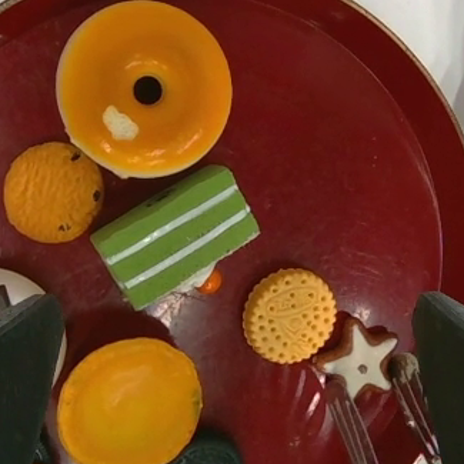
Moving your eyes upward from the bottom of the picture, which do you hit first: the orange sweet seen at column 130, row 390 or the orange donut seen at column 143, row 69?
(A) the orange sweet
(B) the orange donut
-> A
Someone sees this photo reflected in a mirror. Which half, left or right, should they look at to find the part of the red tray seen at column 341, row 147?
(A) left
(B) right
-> A
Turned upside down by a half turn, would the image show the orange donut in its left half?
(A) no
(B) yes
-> A
